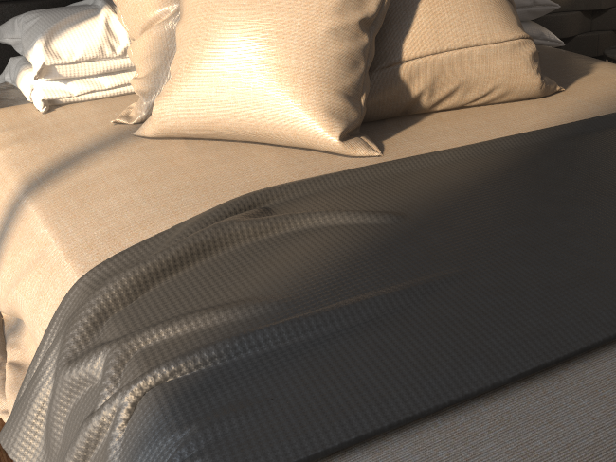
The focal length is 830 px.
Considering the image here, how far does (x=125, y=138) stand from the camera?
1806 millimetres

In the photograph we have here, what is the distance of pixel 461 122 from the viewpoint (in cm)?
179

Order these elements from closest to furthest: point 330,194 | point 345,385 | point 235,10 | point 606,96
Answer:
point 345,385 → point 330,194 → point 235,10 → point 606,96

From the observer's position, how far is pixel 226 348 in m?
1.01

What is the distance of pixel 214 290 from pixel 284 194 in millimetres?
276

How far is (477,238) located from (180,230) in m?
0.44

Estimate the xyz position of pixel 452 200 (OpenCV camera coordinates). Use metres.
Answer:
(0.23, -0.05, 1.33)

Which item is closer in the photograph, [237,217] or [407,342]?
[407,342]

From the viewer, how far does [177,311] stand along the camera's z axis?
3.69 ft

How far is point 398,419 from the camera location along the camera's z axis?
0.87m

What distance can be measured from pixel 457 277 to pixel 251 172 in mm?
572

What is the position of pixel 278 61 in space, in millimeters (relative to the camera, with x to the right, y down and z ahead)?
(-56, -322, 1591)

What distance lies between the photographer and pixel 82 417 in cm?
109

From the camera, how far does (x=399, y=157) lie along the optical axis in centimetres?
159

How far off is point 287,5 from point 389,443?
3.28 ft

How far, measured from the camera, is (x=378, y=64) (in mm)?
1756

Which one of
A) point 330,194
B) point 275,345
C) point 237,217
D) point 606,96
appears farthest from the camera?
point 606,96

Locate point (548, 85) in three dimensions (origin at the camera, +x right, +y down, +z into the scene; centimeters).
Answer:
(57, -35, 193)

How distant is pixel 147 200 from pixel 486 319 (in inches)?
28.2

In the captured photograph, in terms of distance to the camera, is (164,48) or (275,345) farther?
(164,48)

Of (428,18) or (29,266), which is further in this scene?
(428,18)

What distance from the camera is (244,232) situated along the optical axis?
1245mm

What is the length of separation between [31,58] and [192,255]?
106 centimetres
